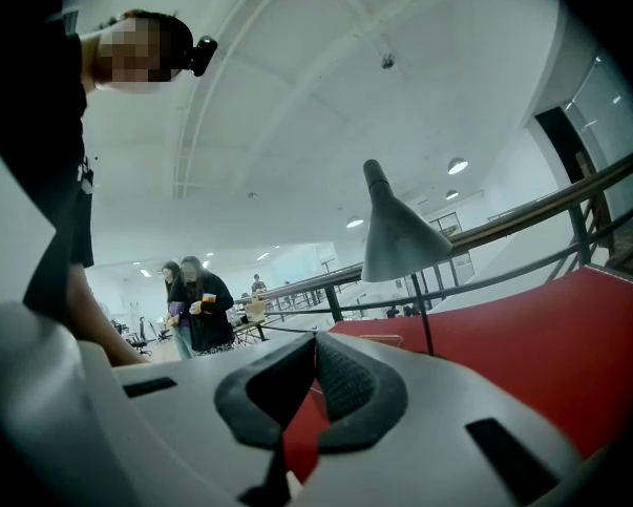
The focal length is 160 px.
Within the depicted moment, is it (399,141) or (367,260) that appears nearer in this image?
(367,260)

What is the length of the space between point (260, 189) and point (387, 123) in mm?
3586

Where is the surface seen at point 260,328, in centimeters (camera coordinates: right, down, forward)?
(-76.9, 103.3, 200.7)

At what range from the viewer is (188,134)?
5.701 feet

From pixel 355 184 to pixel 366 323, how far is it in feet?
16.618

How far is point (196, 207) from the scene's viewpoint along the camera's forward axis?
326.8 centimetres

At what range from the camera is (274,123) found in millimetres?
2364

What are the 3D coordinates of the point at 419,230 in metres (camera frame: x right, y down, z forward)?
(0.140, -0.032, 0.195)

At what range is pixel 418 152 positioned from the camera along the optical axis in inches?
149.59

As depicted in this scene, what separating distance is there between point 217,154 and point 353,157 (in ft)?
10.689

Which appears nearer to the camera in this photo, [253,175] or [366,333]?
[366,333]

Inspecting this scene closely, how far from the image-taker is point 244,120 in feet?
6.849

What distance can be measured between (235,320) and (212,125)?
306.7 cm

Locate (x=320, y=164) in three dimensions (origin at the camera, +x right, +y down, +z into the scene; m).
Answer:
(0.114, -2.318, 3.818)

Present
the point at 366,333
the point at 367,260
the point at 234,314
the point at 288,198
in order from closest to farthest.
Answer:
1. the point at 367,260
2. the point at 366,333
3. the point at 234,314
4. the point at 288,198

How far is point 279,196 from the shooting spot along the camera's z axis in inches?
179.17

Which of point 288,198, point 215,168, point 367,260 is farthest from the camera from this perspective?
point 288,198

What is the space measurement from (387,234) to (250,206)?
4.586 metres

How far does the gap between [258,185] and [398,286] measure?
7.848 meters

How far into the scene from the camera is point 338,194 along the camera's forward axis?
533.8 centimetres

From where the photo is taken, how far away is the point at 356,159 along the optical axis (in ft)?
12.797

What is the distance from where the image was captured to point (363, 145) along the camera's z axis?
135.81 inches

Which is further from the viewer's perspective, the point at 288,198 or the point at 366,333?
the point at 288,198
